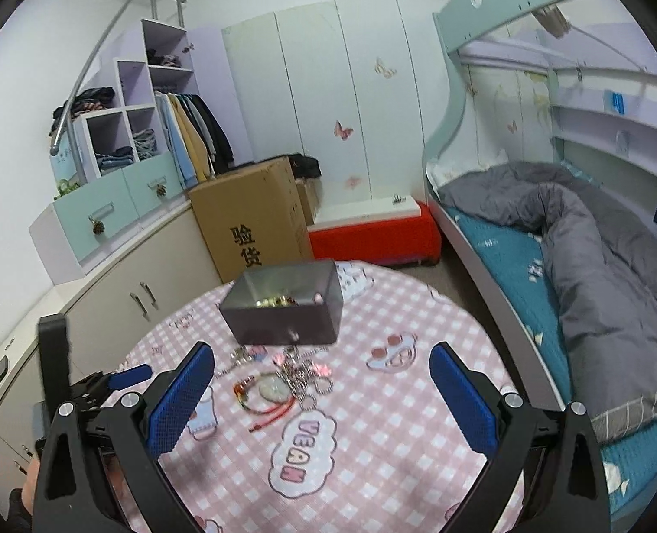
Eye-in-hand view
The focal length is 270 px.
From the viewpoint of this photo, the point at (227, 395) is 275 millimeters away.
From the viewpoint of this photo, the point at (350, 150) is 1612 millimeters away.
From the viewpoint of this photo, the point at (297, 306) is 293 millimeters away.
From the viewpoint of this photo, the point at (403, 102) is 1407 millimeters away.
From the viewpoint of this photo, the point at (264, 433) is 226 millimeters away.
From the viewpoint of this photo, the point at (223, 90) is 1349 millimeters away.
